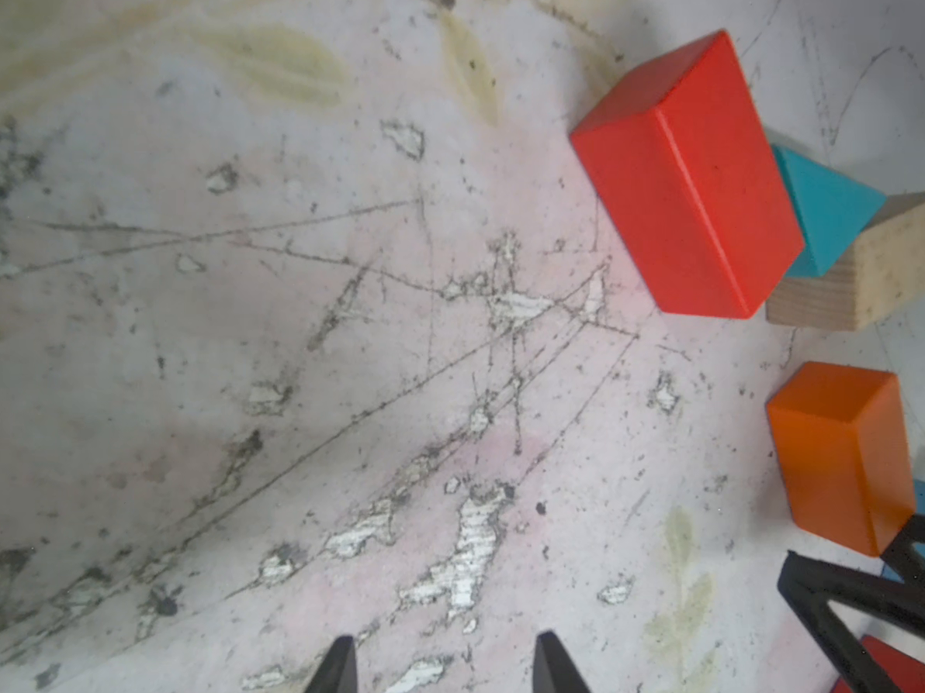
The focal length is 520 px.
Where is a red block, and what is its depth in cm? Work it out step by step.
Position in the image: (671, 141)
Opposite edges: (640, 66), (744, 317)
Size in pixels = sqrt((744 - 640)^2 + (317 - 66)^2) = 272 px
True size ≈ 6.6 cm
Distance from the camera = focal length * true size / size in pixels = 520 * 6.6 / 272 = 12.6 cm
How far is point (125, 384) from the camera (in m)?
0.101
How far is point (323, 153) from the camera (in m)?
0.111
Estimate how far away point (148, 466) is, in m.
0.105
